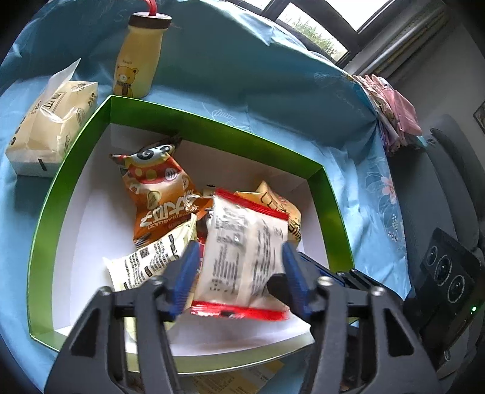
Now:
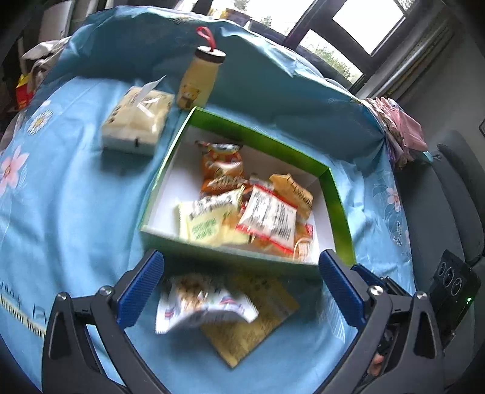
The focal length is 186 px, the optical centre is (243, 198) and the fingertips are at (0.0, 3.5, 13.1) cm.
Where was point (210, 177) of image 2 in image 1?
[143, 207]
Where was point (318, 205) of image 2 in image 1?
[306, 219]
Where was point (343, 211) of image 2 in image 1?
[342, 223]
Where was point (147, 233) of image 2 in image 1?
[46, 345]
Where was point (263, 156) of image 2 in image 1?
[222, 155]
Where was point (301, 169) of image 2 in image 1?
[281, 169]
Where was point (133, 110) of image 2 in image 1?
[33, 120]
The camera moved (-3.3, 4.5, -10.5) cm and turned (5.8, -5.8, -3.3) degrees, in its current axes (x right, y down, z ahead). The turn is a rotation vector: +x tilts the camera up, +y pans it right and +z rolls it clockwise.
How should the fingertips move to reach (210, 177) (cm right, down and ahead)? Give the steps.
In image 1: (143, 207)
Lens distortion: too large to triangulate
Estimated depth ~ 26.0 cm
Right of the camera = (x - centre x) * depth / focal length = (210 - 243) * 26.0 / 186 = -4.6 cm
Down from the camera = (y - centre y) * depth / focal length = (177 - 198) * 26.0 / 186 = -2.9 cm
From the fingertips = (right, down, depth) - fingertips = (-4.6, -2.9, 26.0) - (0.0, 3.5, 13.1) = (-4.6, -6.4, 12.9) cm
Is that point where the fingertips would close? no
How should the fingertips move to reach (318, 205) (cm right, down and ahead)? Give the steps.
In image 1: (306, 219)
Lens distortion: small
Corrected for the turn = (306, 219) rotated by (-5.8, 5.8, 3.3) degrees = (327, 244)
Parallax in y = 244 - 205 = 39 px
Pixels from centre = 244 - 198 = 46 px
Depth = (focal length * move down - pixels from centre * move ahead) / parallax = (186 * 4.5 - 46 * (-10.5)) / 39 = (837 - (-483)) / 39 = 1320 / 39 = 33.8 cm
Right of the camera ~ 14.4 cm
Down from the camera ~ 1.4 cm
From the fingertips = (right, down, depth) - fingertips = (14.4, 1.4, 33.8) - (0.0, 3.5, 13.1) = (14.4, -2.1, 20.7) cm
Is that point where the fingertips would close? no
